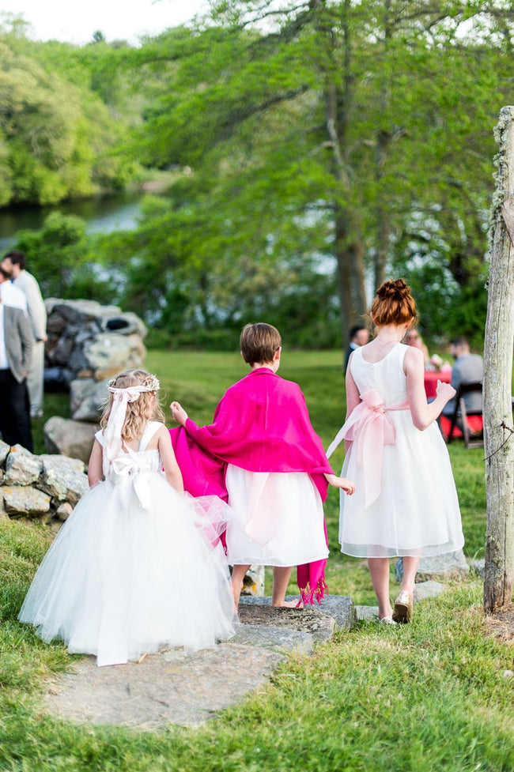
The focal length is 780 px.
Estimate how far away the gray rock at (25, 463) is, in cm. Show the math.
Opposite edges: (19, 445), (19, 485)
True span ≈ 28.1 cm
Span in pixels = 485 − 445 = 40 px
Distance = focal length × true span / span in pixels = 780 × 28.1 / 40 = 548.0 cm
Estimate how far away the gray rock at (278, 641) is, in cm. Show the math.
Opposite edges: (236, 633), (313, 646)
True span ≈ 34.2 cm
Span in pixels = √((313 − 236)² + (646 − 633)²) = 78 px
Distance = focal length × true span / span in pixels = 780 × 34.2 / 78 = 342.0 cm
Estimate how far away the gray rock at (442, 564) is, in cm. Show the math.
Opposite edges: (417, 570), (468, 564)
True span ≈ 37.1 cm
Span in pixels = √((468 − 417)² + (570 − 564)²) = 51 px
Distance = focal length × true span / span in pixels = 780 × 37.1 / 51 = 567.4 cm
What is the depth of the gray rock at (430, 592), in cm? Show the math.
Opposite edges: (413, 595), (446, 586)
True span ≈ 22.1 cm
Span in pixels = √((446 − 413)² + (595 − 586)²) = 34 px
Distance = focal length × true span / span in pixels = 780 × 22.1 / 34 = 507.0 cm
